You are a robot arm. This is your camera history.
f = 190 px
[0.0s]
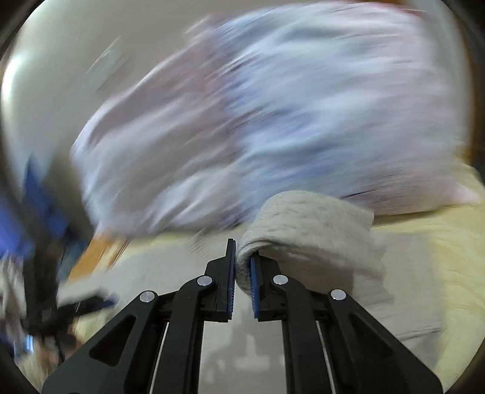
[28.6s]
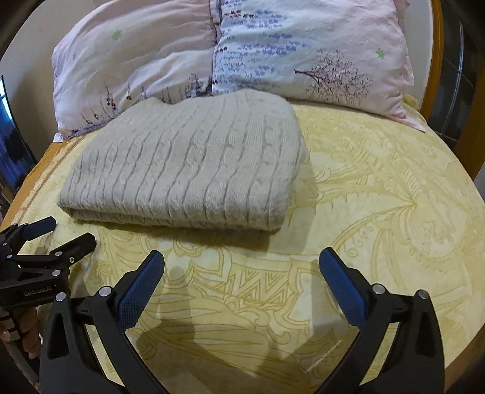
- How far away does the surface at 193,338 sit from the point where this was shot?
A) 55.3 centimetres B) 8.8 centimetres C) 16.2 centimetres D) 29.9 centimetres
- B) 8.8 centimetres
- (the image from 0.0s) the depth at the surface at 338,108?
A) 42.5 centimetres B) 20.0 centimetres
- B) 20.0 centimetres
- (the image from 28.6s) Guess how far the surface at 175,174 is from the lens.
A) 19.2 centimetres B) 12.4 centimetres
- B) 12.4 centimetres
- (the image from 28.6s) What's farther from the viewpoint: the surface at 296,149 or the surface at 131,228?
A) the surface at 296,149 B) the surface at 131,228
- B) the surface at 131,228
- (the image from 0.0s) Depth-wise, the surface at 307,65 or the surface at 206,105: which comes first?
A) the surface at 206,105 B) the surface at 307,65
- B) the surface at 307,65
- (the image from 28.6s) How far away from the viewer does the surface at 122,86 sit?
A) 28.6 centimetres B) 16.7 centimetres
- A) 28.6 centimetres
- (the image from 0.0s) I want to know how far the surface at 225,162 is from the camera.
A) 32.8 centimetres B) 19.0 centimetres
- A) 32.8 centimetres
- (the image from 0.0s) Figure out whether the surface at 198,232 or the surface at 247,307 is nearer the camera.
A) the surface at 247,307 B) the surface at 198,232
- A) the surface at 247,307
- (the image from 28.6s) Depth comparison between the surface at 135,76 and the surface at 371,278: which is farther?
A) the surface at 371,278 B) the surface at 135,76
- B) the surface at 135,76
